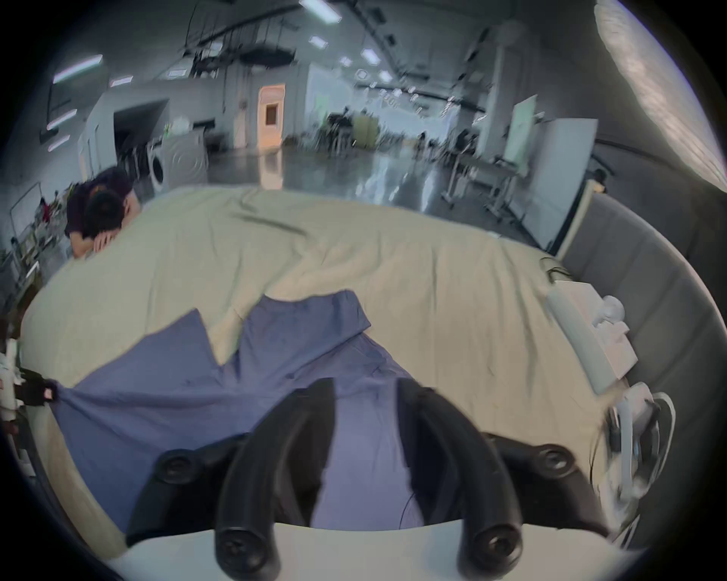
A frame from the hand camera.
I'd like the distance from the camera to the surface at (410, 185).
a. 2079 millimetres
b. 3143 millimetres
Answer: b. 3143 millimetres
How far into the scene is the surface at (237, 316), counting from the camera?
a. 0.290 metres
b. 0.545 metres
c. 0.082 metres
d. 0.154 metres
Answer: a. 0.290 metres
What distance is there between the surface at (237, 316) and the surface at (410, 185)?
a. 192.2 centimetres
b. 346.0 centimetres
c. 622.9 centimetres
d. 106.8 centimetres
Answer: b. 346.0 centimetres
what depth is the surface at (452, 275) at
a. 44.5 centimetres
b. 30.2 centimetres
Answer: a. 44.5 centimetres
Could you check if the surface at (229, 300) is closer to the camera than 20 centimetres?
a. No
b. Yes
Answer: a. No
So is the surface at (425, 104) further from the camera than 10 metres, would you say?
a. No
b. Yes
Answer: a. No
